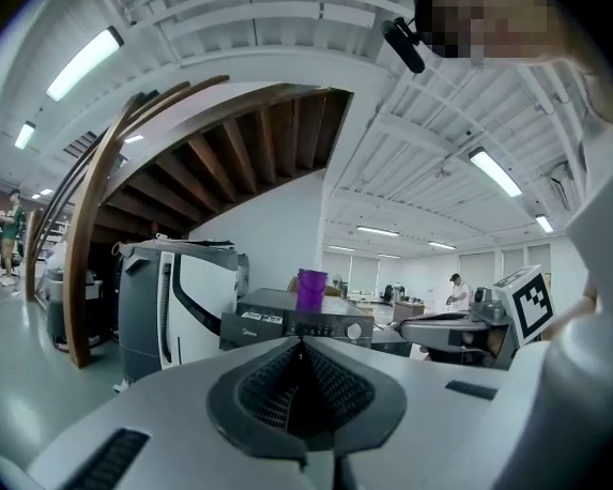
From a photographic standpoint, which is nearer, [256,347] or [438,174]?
[256,347]

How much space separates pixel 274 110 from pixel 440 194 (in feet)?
9.48

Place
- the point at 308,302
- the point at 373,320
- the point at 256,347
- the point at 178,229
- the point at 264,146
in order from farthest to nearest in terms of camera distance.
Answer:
the point at 178,229, the point at 264,146, the point at 308,302, the point at 373,320, the point at 256,347

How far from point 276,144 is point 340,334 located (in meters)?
1.75

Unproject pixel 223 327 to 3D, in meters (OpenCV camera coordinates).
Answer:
(-0.269, 0.268, 0.446)

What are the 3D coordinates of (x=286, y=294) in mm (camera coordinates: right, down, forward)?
(-129, 318, 994)

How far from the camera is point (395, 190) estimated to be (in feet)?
8.74

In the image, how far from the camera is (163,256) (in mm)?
642

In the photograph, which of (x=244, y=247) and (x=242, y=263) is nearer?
(x=242, y=263)

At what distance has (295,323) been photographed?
1.952ft

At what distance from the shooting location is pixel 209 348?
659mm

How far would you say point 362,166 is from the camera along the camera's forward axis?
224.0 cm

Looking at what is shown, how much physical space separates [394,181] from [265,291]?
8.482ft

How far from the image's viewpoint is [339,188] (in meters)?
2.90

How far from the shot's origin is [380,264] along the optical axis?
605.9 centimetres

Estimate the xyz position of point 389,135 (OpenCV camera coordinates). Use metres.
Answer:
(0.973, -1.277, 1.594)

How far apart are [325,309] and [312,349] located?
65.5cm

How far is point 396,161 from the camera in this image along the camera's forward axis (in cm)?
197.4

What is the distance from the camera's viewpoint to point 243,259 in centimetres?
159.7

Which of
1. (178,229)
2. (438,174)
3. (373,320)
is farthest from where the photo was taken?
(178,229)

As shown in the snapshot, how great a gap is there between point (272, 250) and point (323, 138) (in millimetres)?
1511

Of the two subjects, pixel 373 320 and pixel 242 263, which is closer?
pixel 373 320

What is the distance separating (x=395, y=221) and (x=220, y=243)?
4068 mm
